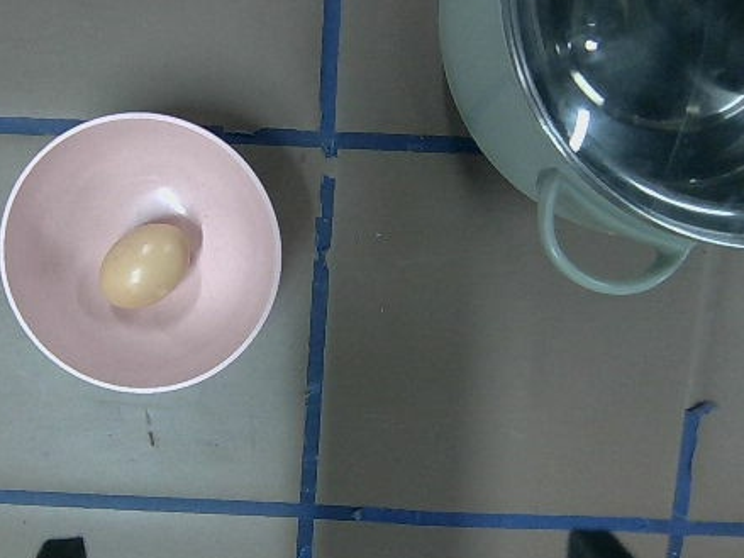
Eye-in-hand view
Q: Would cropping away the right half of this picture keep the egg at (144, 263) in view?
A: yes
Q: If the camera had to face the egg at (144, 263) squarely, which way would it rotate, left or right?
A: left
